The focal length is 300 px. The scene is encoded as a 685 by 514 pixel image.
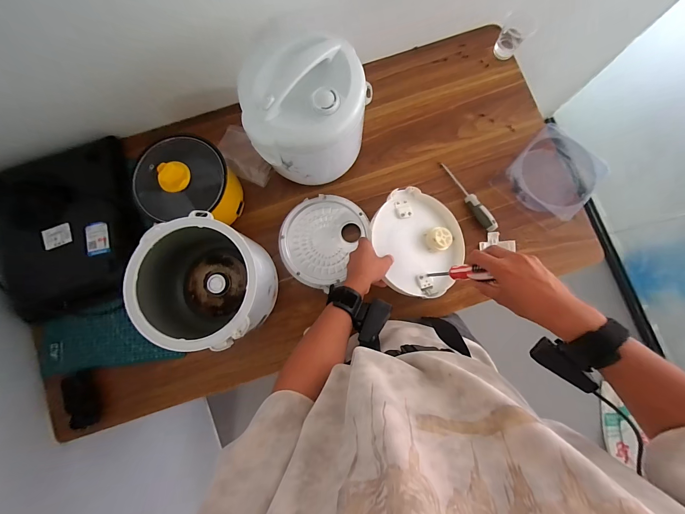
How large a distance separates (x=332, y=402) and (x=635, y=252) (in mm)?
1528

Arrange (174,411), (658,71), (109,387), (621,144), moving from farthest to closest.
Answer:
(621,144), (658,71), (174,411), (109,387)

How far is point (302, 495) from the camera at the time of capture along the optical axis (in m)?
0.230

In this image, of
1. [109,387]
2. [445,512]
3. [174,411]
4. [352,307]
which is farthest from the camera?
[174,411]

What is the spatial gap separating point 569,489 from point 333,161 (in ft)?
1.773

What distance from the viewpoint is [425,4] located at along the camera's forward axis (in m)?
0.659

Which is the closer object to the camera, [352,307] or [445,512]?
[445,512]

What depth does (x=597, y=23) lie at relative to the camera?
1.107m

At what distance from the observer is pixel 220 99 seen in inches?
31.79

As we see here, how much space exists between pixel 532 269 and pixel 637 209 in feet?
4.134

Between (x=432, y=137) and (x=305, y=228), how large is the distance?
352 mm

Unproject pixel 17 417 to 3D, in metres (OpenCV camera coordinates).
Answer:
(-0.685, 0.338, 0.628)

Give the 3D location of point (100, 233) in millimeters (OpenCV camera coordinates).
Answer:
(-482, -48, 595)

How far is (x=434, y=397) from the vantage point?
0.293 meters

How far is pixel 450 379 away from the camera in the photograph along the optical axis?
304mm

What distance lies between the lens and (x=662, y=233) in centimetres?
113.1

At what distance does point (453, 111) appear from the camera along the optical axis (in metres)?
0.682

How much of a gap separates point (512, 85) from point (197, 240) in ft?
2.550

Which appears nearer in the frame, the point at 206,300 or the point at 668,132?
the point at 206,300

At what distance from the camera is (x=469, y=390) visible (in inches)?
11.06

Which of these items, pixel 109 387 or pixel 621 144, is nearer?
pixel 109 387

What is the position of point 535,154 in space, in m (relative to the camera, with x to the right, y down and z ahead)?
(0.434, -0.231, 0.671)

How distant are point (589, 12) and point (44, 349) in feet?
6.410
